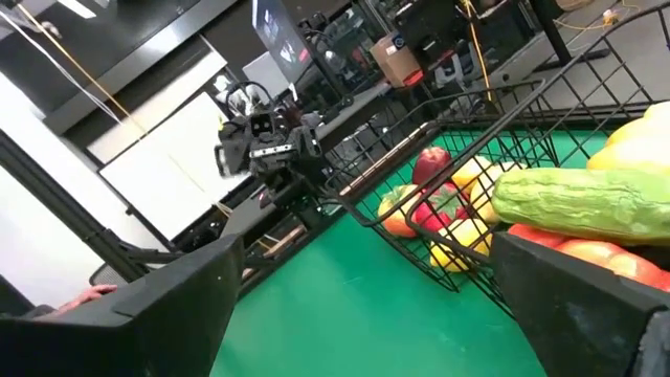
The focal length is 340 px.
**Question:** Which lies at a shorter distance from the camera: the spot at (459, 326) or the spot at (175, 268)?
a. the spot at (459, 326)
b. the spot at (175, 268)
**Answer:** b.

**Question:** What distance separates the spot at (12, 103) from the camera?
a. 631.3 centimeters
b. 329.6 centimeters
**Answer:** b.

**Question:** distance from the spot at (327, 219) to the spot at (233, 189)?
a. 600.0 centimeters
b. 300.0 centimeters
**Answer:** b.

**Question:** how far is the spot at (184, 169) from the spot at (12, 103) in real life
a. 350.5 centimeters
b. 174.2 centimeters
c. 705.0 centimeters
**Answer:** b.

